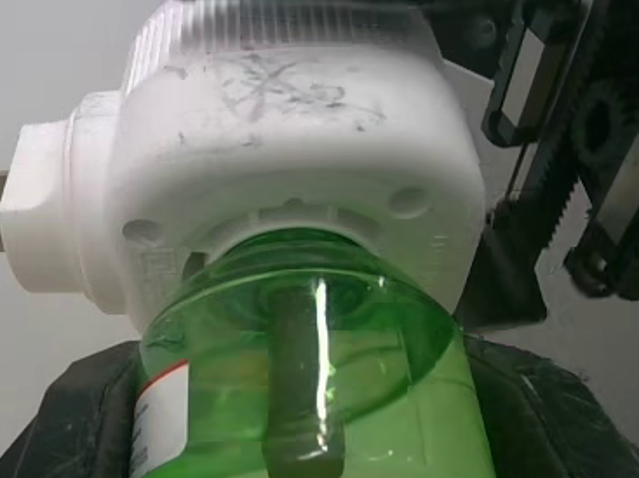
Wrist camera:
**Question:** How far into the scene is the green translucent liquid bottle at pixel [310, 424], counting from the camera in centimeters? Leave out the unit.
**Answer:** 6.4

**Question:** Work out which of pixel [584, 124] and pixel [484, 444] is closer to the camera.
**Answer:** pixel [484, 444]

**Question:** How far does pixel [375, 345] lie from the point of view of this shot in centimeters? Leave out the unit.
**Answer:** 7.0

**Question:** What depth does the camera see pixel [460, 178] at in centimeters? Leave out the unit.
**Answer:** 8.5

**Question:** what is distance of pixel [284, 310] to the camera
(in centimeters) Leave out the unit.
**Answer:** 7.5

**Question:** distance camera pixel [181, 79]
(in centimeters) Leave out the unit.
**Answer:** 8.1

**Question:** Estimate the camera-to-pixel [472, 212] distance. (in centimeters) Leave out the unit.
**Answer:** 8.7

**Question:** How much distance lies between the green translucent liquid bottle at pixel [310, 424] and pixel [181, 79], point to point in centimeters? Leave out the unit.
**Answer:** 4.3

